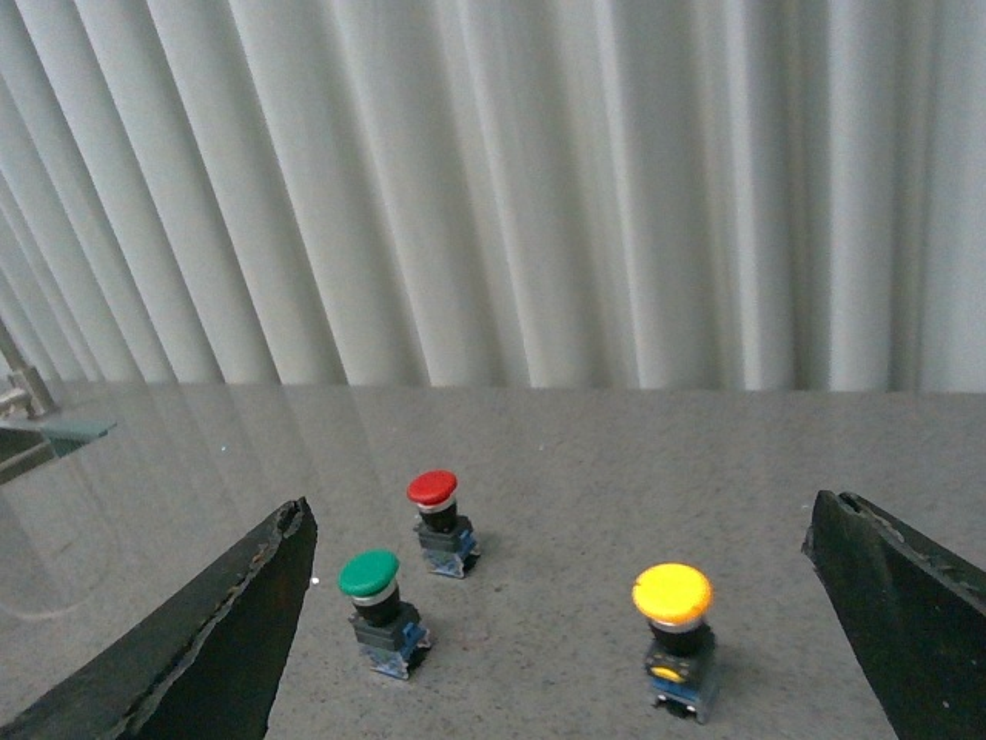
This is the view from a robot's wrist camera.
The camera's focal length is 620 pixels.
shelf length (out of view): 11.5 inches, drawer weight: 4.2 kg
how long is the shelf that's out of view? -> the shelf is 11.5 inches long.
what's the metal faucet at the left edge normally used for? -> it's normally used for running water into the sink.
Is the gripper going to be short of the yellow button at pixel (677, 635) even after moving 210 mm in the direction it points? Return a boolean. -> False
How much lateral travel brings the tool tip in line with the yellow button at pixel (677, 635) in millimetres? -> Right: 84 mm
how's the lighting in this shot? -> soft and a bit dim
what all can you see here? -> there are three push buttons in red, green and yellow on a grey counter, with part of a sink and faucet, a pale curtain and two dark gripper fingers.
